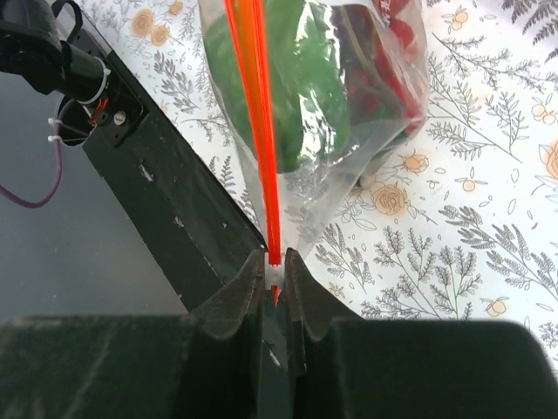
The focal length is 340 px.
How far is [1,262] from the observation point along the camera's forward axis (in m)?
0.532

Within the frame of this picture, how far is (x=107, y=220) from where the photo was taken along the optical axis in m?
0.445

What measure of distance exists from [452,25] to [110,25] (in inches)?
17.46

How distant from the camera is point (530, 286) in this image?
0.851 feet

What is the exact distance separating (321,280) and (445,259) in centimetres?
11.0

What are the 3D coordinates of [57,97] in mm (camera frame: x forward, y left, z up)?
(513, 337, 176)

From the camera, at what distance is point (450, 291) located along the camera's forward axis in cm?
28.1

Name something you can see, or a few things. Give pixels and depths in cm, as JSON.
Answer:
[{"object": "green pepper", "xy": [301, 78], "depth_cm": 15.4}]

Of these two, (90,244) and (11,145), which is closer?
(90,244)

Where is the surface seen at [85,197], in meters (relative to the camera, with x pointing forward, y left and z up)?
(0.466, 0.265, 0.021)

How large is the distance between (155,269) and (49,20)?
29.8 cm

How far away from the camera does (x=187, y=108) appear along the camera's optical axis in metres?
0.408

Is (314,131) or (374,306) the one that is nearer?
(314,131)

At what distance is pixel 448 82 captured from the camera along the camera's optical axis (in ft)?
0.972

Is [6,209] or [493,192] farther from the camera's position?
[6,209]

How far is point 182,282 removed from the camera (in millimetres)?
388

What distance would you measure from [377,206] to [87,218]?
1.244 ft

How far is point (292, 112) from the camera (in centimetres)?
15.7
